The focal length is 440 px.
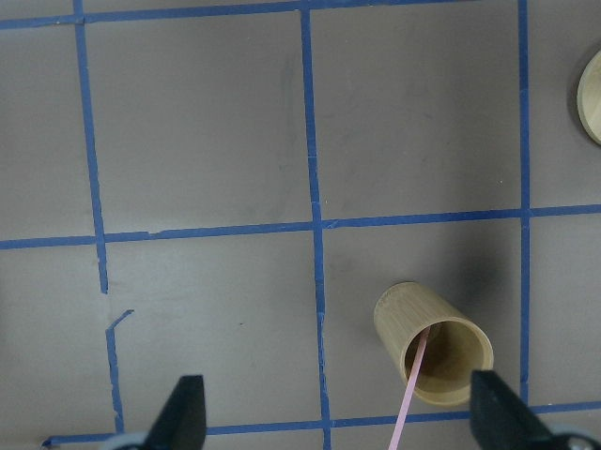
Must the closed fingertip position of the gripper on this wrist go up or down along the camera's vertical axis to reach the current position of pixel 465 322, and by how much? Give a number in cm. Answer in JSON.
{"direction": "down", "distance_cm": 2.7}

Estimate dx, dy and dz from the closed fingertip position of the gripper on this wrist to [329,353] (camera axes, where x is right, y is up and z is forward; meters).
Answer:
(0.019, -0.093, 0.350)

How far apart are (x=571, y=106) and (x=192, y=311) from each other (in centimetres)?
48.4

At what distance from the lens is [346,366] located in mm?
512

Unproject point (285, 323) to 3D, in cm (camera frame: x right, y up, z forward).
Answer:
(-2.0, -11.5, 50.5)

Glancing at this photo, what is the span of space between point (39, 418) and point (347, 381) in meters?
0.368

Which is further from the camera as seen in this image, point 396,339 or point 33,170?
point 33,170

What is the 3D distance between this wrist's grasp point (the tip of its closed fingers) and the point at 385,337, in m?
0.302

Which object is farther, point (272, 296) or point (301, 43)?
point (272, 296)

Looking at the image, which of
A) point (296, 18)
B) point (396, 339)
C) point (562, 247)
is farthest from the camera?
point (562, 247)

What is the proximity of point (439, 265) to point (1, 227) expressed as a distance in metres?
0.498

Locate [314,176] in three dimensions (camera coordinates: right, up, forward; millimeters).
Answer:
(13, 54, 487)

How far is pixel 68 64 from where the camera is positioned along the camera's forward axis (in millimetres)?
470

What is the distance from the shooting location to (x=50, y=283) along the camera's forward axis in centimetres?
49.7

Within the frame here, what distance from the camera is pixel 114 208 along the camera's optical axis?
48.8 cm

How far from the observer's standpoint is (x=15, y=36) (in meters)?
0.466

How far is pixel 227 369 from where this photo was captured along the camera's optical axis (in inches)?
20.10

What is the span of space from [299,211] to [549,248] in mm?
290

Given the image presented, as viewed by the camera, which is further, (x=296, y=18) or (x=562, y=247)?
(x=562, y=247)

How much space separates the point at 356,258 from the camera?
1.633 feet

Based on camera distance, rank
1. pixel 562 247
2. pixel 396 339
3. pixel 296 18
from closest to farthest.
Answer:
1. pixel 396 339
2. pixel 296 18
3. pixel 562 247

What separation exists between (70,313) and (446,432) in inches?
18.25

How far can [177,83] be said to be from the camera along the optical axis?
0.474m

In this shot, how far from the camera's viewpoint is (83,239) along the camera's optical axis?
0.492 meters

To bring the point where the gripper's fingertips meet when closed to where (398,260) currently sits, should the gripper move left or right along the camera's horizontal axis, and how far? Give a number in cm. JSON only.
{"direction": "right", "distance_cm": 9.8}

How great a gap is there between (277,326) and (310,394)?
3.59 inches

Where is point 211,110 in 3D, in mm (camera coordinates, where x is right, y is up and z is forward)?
(-99, 126, 477)
